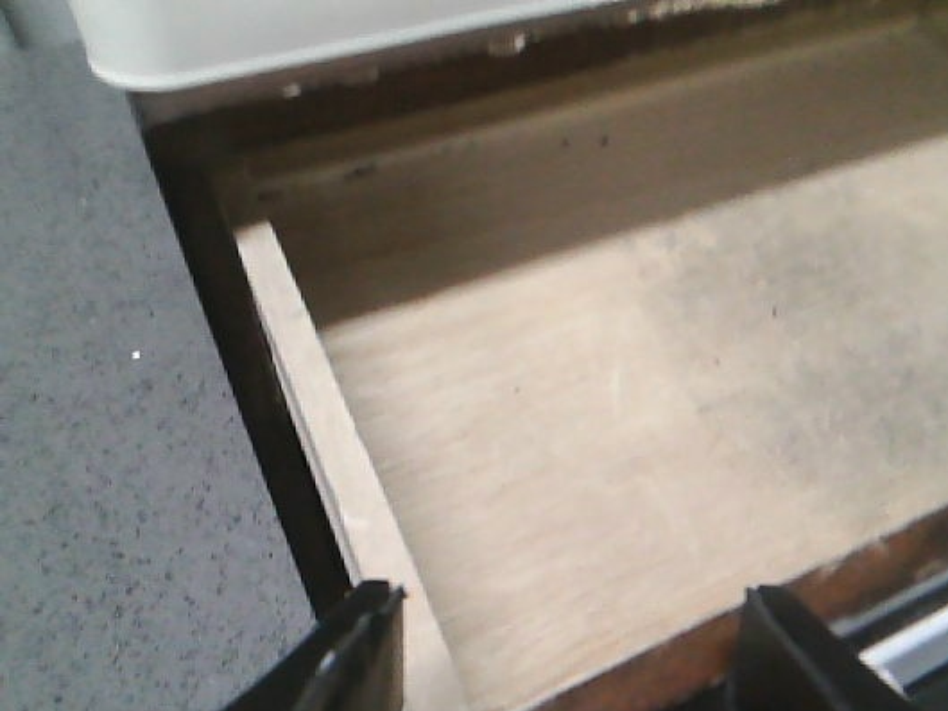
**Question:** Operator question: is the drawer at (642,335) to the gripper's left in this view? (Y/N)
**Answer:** N

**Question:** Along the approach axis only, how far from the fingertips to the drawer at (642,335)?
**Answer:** ~6.4 in

